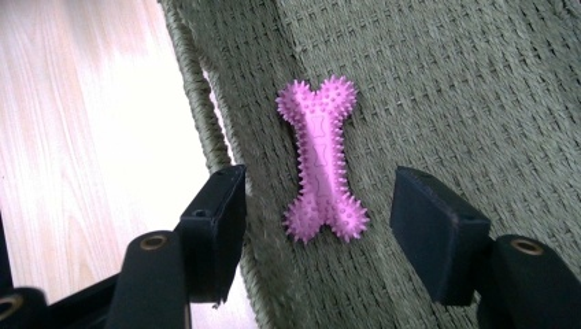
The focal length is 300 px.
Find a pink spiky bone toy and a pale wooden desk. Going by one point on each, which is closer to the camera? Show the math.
Pink spiky bone toy: at (319, 161), depth ≈ 20.6 cm
Pale wooden desk: at (82, 137), depth ≈ 27.5 cm
Depths: 20.6 < 27.5
Answer: pink spiky bone toy
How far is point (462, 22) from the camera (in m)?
0.23
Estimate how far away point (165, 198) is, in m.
0.26
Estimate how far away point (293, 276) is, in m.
0.22
